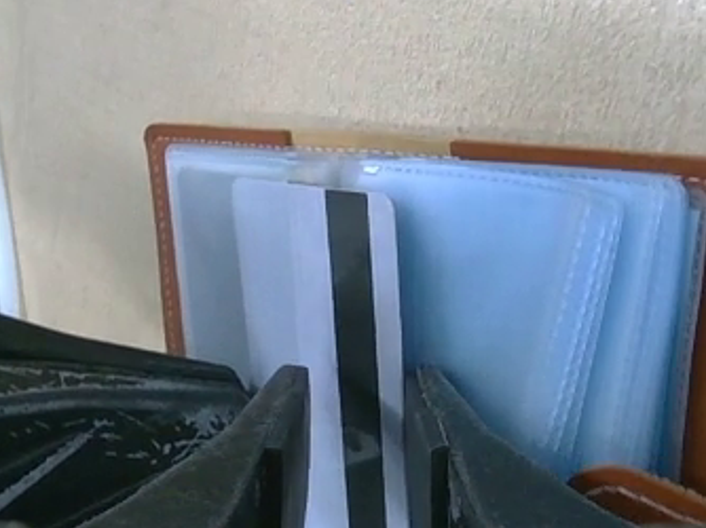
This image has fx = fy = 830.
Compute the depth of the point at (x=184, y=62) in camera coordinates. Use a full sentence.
Along the camera's viewing axis, the point at (x=184, y=62) is 8.2 inches out.

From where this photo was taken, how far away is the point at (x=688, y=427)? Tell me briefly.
The point at (x=688, y=427) is at a depth of 4.4 inches.

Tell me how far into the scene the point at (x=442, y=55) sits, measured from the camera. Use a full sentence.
Judging by eye, the point at (x=442, y=55) is 5.6 inches from the camera.

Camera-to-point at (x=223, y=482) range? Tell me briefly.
The camera depth at the point at (x=223, y=482) is 3.5 inches.

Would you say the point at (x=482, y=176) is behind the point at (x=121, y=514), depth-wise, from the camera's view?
Yes.

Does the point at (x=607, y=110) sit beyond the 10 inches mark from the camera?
No.

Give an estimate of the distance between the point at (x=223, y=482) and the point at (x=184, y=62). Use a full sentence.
The Euclidean distance from the point at (x=223, y=482) to the point at (x=184, y=62) measures 5.6 inches.

